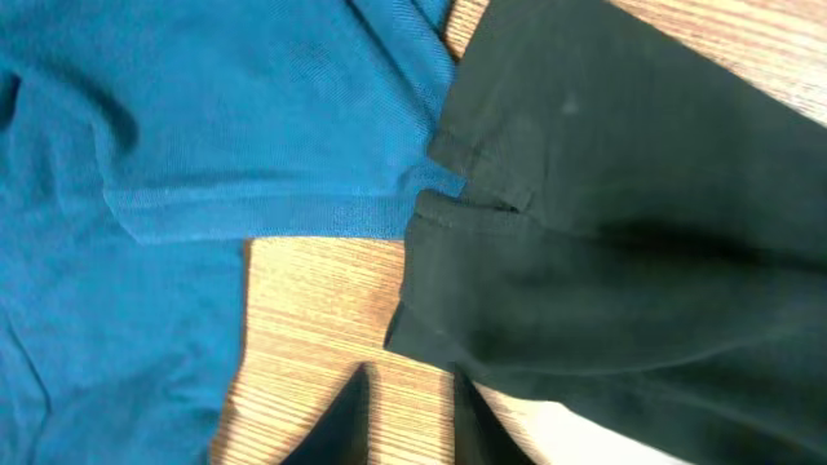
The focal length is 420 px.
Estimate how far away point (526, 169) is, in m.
0.161
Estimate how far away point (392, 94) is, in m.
0.150
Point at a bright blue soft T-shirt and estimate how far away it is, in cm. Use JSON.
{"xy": [216, 122], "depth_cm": 17.0}
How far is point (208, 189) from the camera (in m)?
0.178
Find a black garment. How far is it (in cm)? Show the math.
Location: (615, 284)
Edges: (586, 415), (716, 65)
Span in pixels = sqrt((716 - 586)^2 + (415 - 65)^2) = 373 px
Real span: about 16.3 cm
Distance from the camera = focal length * real span / span in pixels = 420 * 16.3 / 373 = 18.4 cm
